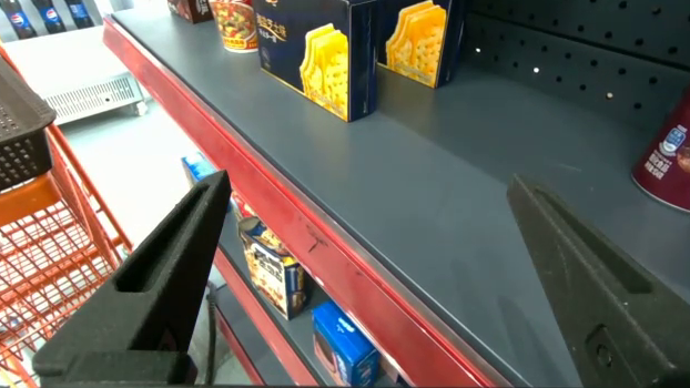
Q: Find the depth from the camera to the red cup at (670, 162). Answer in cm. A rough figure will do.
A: About 27 cm.
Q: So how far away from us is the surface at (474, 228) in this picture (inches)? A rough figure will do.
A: About 11 in.
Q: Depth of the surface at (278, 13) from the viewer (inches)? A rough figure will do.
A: About 15 in.
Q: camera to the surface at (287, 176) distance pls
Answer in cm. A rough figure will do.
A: About 33 cm.
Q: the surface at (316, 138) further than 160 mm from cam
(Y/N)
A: Y.
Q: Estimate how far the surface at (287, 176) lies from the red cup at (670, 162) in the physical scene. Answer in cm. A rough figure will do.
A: About 30 cm.
